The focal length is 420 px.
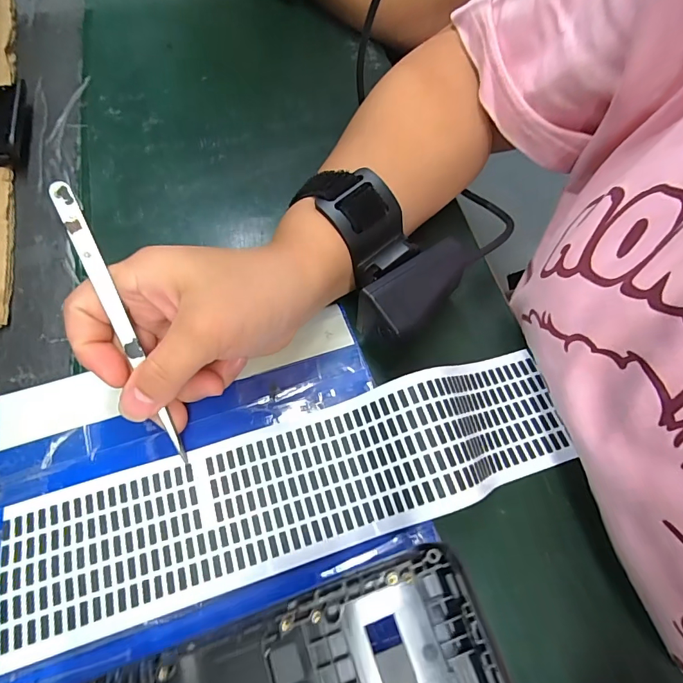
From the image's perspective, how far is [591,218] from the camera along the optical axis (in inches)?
8.21

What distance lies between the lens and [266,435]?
0.700ft

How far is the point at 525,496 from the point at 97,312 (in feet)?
0.74

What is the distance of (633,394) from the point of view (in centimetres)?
17.9

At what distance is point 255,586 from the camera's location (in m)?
0.19

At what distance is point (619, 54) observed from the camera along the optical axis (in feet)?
0.63

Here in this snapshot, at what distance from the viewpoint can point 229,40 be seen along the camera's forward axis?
1.235 ft

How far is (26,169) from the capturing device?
0.952ft

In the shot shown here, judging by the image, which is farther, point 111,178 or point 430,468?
point 111,178

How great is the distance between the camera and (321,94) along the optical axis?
34.6cm

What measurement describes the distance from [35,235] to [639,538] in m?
0.36

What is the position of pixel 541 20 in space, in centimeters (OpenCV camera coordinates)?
(10.5, -17.0, 22.4)

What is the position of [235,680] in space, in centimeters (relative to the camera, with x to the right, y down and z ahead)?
(-3.2, 10.2, 12.7)

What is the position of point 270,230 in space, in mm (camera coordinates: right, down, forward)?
(-48, -75, 283)

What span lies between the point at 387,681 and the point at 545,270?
19.8 centimetres

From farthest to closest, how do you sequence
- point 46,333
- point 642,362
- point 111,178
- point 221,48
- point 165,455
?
point 221,48, point 111,178, point 46,333, point 165,455, point 642,362

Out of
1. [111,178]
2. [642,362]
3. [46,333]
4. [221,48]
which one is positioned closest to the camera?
[642,362]

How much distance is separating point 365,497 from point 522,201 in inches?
16.36

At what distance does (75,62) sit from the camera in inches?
13.40

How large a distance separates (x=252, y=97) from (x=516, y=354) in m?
0.29

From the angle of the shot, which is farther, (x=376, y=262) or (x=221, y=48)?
(x=221, y=48)

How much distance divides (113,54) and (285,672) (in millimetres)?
449

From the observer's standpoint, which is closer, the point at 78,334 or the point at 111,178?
the point at 78,334
